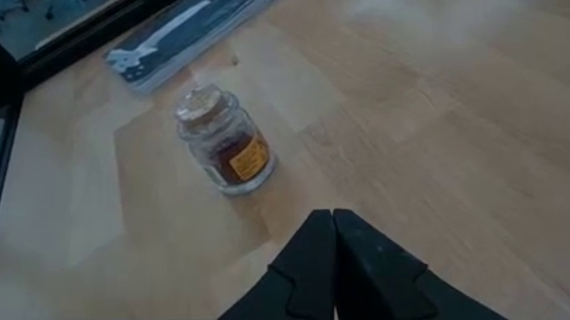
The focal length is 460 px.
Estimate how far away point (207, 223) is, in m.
0.274
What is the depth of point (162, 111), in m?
0.396
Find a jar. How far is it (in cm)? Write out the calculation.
Pixel: (221, 134)
Opposite edges: (190, 91), (256, 185)
Apparent size = √((256 − 190)² + (185 − 91)²) = 115 px
Physical size ≈ 6.7 cm
Depth = focal length × physical size ÷ apparent size = 460 × 6.7 ÷ 115 = 26.8 cm
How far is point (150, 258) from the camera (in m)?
0.272
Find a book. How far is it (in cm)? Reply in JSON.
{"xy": [170, 40], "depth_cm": 47.4}
